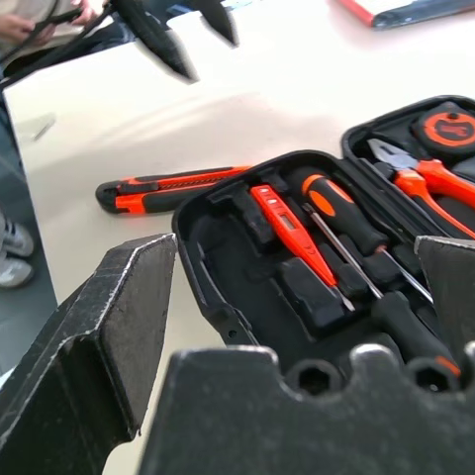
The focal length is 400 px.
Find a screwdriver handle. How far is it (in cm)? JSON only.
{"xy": [332, 202], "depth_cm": 26.9}
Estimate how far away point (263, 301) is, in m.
0.24
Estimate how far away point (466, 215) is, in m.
0.26
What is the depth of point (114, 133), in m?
0.39
